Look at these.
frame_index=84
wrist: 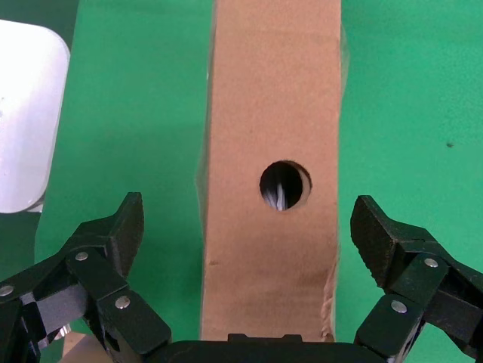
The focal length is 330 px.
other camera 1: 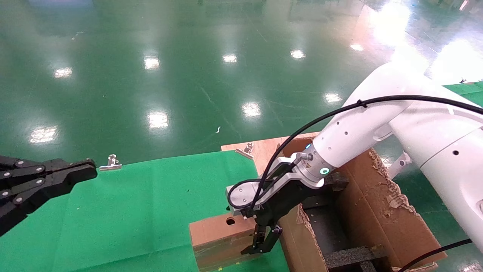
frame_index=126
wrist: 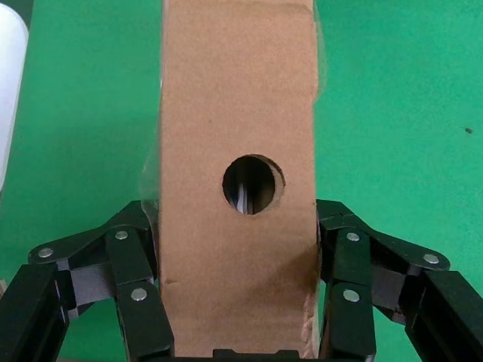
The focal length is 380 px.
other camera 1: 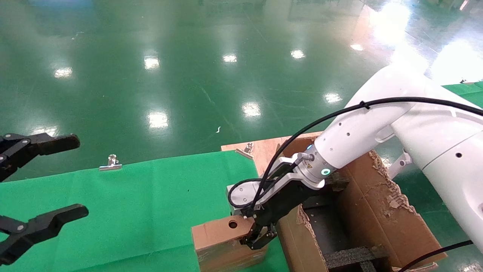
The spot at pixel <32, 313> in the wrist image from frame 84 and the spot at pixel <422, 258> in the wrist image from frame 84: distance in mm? 116 millimetres
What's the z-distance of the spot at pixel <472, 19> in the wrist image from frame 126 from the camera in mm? 416 millimetres
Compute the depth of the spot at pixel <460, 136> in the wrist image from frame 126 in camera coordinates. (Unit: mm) 403 millimetres
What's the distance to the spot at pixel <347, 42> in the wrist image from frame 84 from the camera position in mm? 411 millimetres
